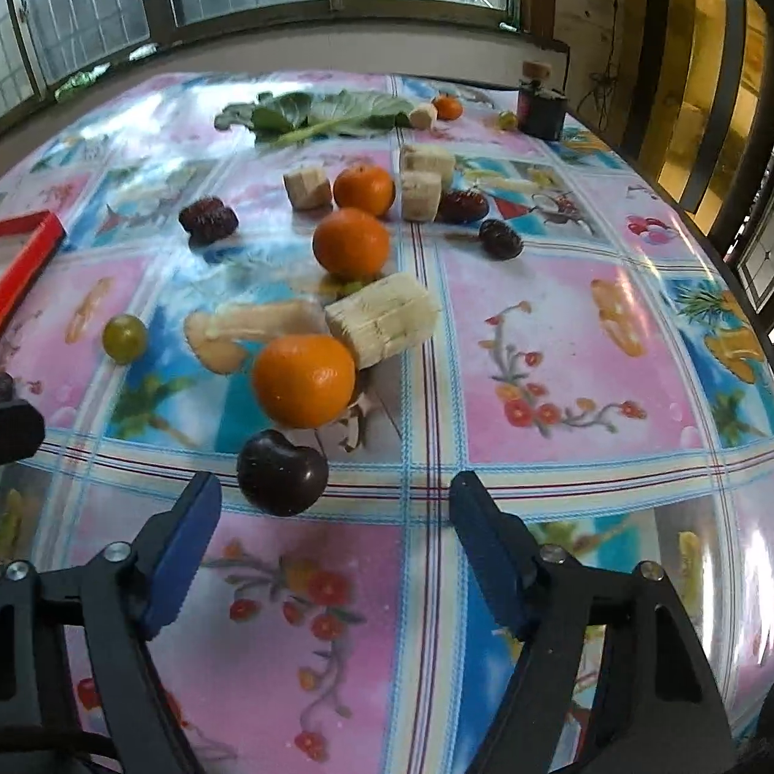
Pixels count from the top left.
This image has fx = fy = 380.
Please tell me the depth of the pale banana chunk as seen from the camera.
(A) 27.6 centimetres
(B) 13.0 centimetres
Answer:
(B)
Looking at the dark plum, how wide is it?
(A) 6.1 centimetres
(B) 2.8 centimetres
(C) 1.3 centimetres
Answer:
(B)
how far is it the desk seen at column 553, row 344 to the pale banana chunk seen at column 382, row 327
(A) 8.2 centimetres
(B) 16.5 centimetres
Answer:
(A)
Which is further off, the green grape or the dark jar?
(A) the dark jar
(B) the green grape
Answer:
(A)
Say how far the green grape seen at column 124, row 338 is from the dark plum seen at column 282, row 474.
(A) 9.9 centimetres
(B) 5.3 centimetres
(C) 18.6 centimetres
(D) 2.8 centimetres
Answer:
(A)
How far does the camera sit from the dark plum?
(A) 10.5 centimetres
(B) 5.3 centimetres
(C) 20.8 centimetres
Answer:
(A)
